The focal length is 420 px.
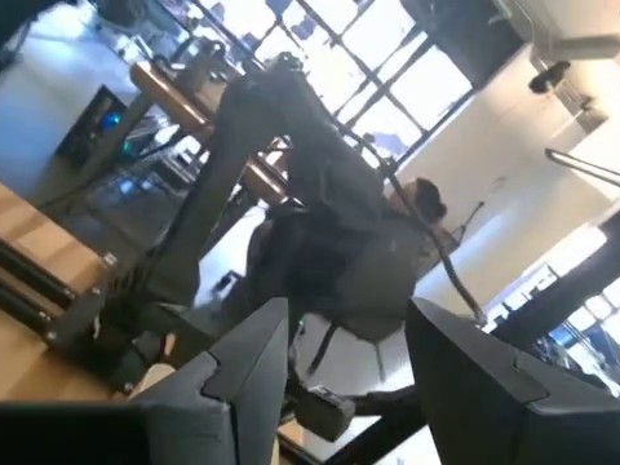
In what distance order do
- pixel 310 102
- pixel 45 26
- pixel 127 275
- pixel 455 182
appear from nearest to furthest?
pixel 310 102 → pixel 127 275 → pixel 45 26 → pixel 455 182

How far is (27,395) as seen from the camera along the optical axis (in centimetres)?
43.9

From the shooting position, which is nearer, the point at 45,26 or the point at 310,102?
the point at 310,102

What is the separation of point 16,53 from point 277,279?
3296mm

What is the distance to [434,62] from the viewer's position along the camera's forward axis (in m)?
4.371

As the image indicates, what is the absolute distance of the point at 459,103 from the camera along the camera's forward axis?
4482 millimetres

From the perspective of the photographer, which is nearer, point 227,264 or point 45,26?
point 227,264

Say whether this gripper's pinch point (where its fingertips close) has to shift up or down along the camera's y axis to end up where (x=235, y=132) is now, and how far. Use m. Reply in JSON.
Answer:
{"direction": "up", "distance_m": 0.142}

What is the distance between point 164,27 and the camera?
382.2 centimetres

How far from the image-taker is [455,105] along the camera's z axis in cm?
449.3

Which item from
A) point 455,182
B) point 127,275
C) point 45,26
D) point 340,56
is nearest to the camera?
point 127,275

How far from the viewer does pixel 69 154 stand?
224.3 centimetres

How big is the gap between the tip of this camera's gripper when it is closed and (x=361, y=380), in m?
3.039

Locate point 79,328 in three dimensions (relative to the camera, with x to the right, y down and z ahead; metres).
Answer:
(-0.279, 0.117, 0.507)

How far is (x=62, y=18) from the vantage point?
3.809 m

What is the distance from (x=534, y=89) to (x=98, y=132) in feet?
13.474

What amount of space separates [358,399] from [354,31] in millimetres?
4341

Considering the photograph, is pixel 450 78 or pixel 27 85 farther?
pixel 450 78

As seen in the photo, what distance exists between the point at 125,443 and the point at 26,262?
61.5 centimetres

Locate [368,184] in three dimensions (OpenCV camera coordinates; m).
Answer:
(0.049, -0.040, 0.346)

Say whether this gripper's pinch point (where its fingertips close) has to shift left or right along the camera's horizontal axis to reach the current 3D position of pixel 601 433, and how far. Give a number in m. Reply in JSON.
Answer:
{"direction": "right", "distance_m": 0.020}

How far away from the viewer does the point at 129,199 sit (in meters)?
2.321

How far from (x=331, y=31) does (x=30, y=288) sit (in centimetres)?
428.2

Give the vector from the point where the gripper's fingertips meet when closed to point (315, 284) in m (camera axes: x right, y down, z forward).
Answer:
(-0.007, 0.020, 0.210)

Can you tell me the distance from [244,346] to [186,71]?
1.961 metres

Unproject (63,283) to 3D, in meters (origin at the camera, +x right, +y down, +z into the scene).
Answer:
(-0.329, 0.068, 0.560)

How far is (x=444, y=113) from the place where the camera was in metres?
4.495
